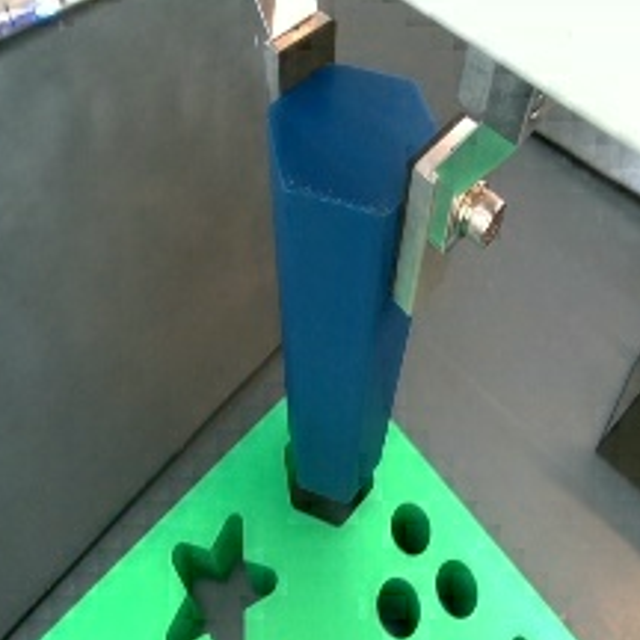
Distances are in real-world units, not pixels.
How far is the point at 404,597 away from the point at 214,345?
17.5 centimetres

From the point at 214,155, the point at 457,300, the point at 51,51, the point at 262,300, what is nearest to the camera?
the point at 51,51

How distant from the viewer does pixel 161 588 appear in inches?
9.29

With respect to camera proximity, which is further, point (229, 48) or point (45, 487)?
point (229, 48)

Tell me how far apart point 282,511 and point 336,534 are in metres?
0.03

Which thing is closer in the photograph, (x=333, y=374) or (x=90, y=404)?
(x=333, y=374)

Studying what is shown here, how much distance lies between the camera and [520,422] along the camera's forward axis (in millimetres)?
339

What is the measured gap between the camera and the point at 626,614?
0.914 feet

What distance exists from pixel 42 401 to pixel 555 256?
41.2 centimetres

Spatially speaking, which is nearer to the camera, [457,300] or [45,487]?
[45,487]

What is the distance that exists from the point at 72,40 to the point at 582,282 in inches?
16.28

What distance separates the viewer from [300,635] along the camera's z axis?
0.745ft

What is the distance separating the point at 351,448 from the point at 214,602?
0.465 feet

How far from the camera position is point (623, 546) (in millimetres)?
297

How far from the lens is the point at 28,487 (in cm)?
26.8

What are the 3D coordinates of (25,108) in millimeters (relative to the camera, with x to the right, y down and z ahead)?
(-168, -91, 263)

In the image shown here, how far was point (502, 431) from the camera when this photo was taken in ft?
1.10

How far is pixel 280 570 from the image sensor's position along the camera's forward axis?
24.1cm

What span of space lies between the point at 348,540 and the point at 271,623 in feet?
0.16

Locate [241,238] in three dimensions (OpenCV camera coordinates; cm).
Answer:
(-5.7, -4.5, 34.0)

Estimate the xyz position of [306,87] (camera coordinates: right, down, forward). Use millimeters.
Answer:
(-4, -53, 140)

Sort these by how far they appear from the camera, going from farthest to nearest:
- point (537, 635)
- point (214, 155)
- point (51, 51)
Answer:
1. point (214, 155)
2. point (51, 51)
3. point (537, 635)

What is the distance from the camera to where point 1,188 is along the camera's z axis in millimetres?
257
